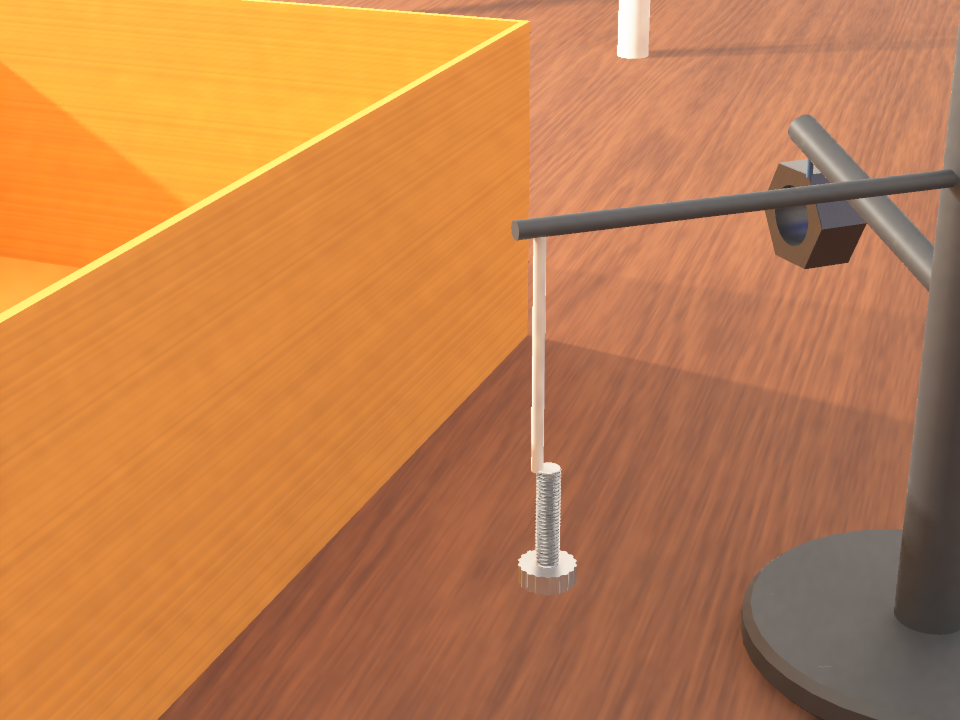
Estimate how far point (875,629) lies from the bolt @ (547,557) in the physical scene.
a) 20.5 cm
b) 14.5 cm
b) 14.5 cm
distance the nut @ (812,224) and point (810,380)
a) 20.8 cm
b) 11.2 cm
a) 20.8 cm
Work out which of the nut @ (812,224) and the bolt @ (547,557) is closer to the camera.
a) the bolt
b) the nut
a) the bolt
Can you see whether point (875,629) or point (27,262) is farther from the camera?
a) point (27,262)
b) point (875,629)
a) point (27,262)
